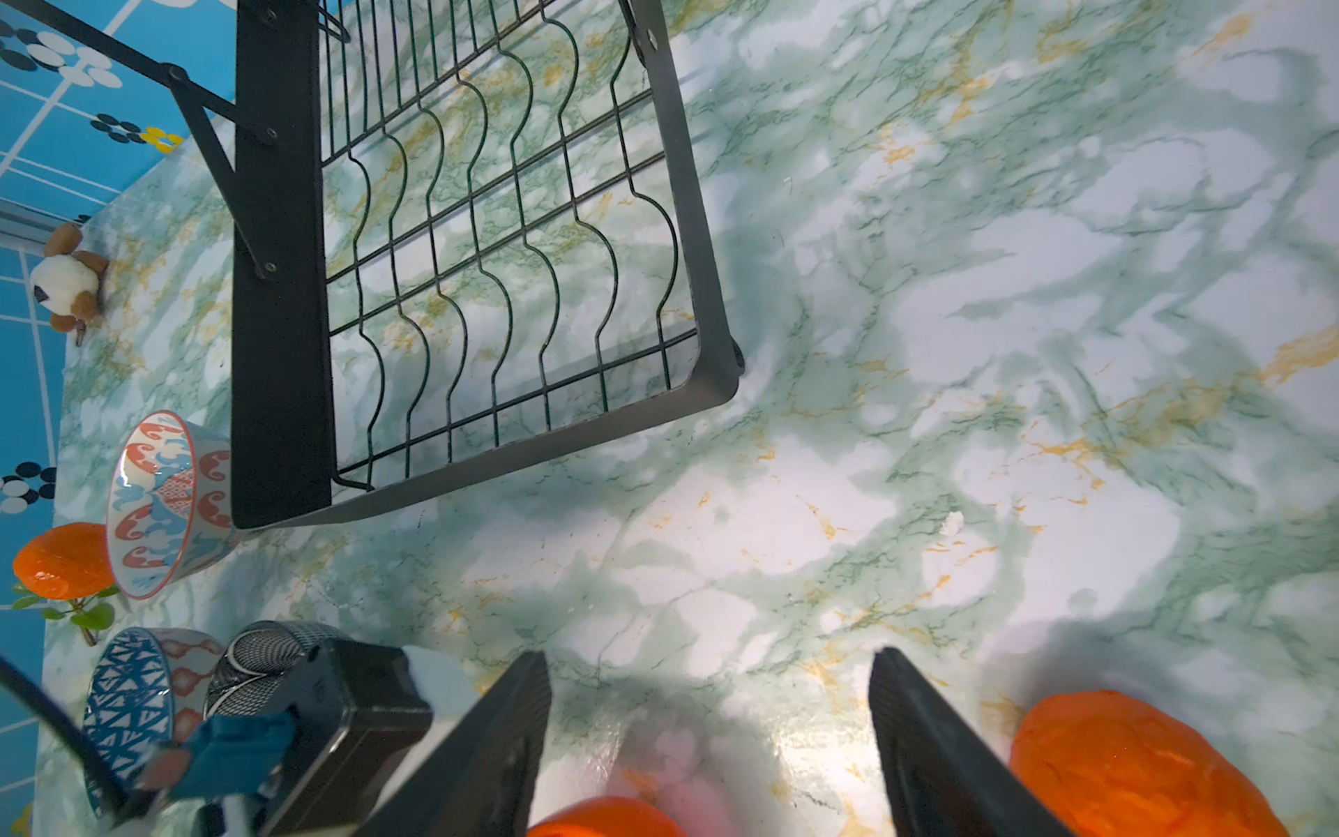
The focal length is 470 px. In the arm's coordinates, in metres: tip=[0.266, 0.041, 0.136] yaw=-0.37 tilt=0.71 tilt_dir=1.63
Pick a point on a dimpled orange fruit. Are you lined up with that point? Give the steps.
Dimpled orange fruit: at (1123, 771)
Spot straight below the gripper: (791, 577)
Offset right in the picture ≈ 0.096 m
Offset up in the picture ≈ -0.034 m
Picture right, in the arm's axes = (cos(yaw), sin(yaw)) = (cos(-0.37), sin(-0.37)) = (0.932, -0.362)
Picture up, in the arm's axes = (-sin(yaw), cos(yaw)) = (0.362, 0.932)
Move = offset right · picture right + offset up · picture up = 0.096 · (0.932, -0.362) + (-0.034) · (0.362, 0.932) = (0.077, -0.066) m
New position = tip + move = (0.266, 0.041) + (0.077, -0.066) = (0.343, -0.025) m
Distance to move = √(0.077² + (-0.066)²) = 0.101 m
Lined up (within 0.02 m)? 0.101 ≥ 0.02, so no
